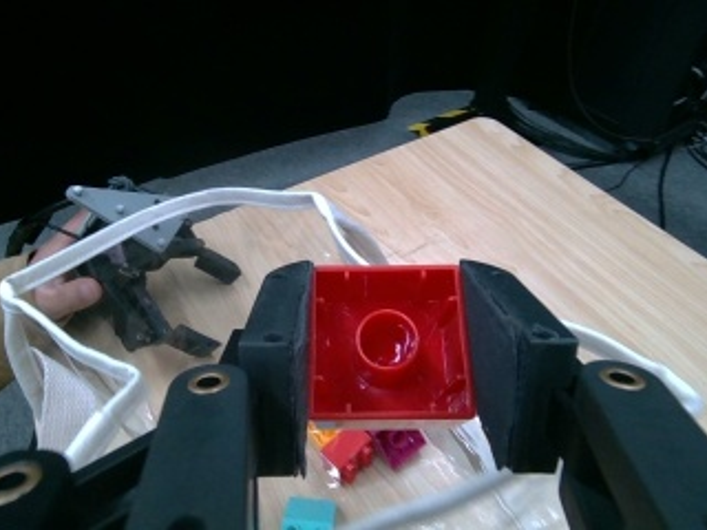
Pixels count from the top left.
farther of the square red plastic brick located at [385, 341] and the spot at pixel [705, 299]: the spot at pixel [705, 299]
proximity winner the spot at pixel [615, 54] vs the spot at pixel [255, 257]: the spot at pixel [255, 257]
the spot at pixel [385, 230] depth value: 507 mm
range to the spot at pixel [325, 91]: 1488 mm
